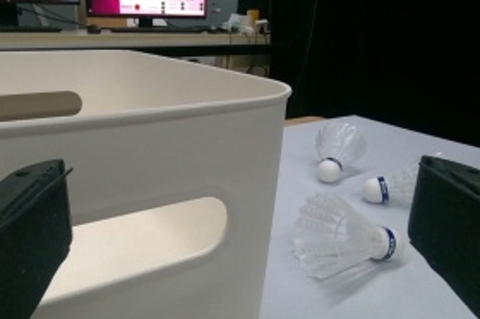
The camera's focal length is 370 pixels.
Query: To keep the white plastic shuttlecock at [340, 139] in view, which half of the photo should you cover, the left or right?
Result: left
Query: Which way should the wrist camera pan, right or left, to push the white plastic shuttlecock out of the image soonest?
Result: left
